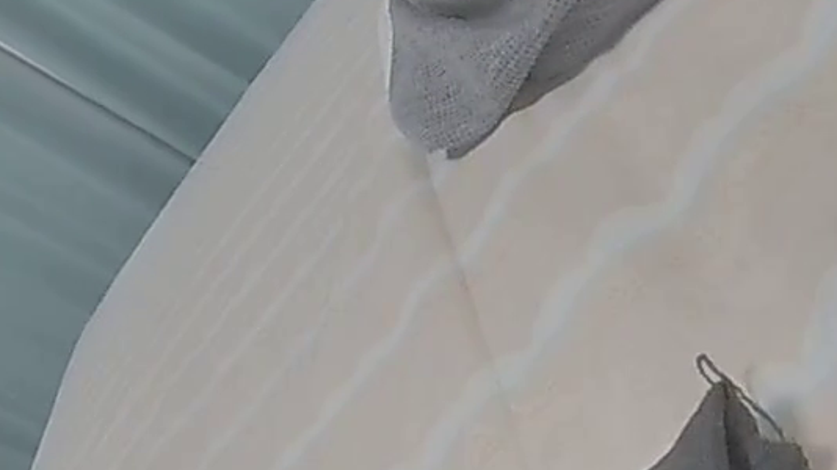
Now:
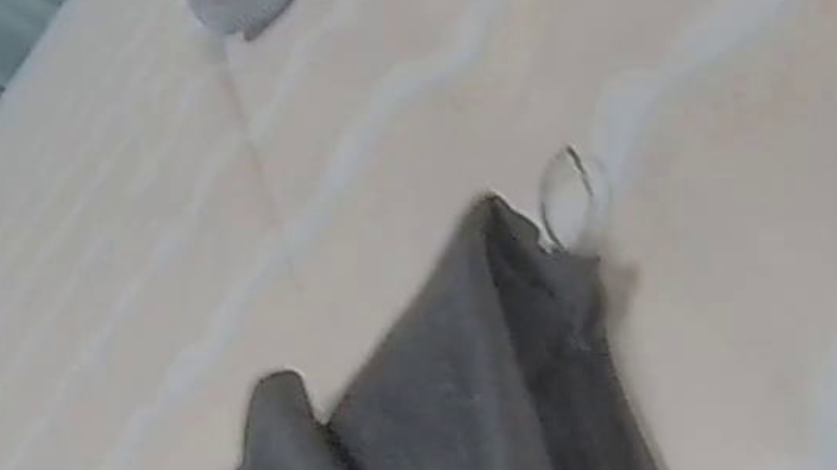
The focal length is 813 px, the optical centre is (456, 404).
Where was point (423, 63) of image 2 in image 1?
[639, 214]
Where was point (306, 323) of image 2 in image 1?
[520, 463]
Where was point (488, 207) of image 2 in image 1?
[722, 397]
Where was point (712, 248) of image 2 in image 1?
out of view
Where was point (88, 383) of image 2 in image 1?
out of view
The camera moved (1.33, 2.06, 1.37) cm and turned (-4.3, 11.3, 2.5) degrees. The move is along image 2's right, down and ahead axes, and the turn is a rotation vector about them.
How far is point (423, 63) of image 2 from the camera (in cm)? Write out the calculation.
Same point in image 1: (639, 214)
Lens distortion: too large to triangulate
Estimated depth ≈ 21.1 cm
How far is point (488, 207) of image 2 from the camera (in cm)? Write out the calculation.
Same point in image 1: (722, 397)
Lens distortion: small
Corrected for the turn = (722, 397) rotated by (4.3, -11.3, -2.5) degrees = (552, 330)
Parallax in y = 330 - 207 = 123 px
Pixels from centre = 330 - 404 = -74 px
Depth = (focal length · move down - pixels from centre · move ahead) / parallax = (813 · 2.06 - (-74) · 1.37) / 123 = (1674.78 - (-101.38)) / 123 = 1776.16 / 123 = 14.4 cm
